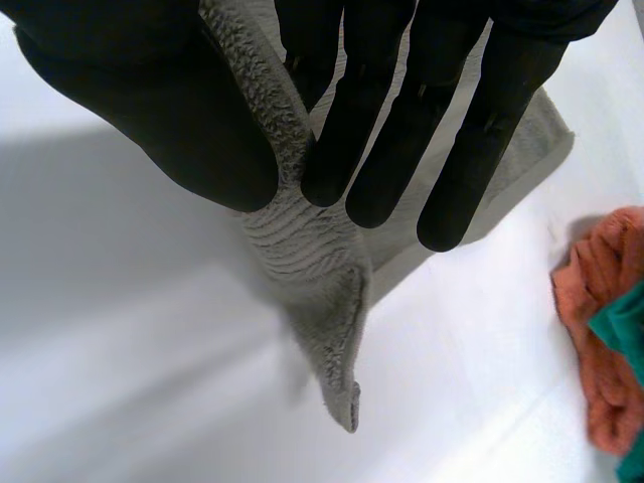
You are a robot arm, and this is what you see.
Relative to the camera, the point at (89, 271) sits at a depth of 163 millimeters.
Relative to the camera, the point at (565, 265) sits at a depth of 349 millimeters.
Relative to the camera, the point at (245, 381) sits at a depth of 190 millimeters.
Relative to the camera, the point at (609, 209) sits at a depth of 412 millimeters.
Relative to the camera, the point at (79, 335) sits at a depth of 159 millimeters.
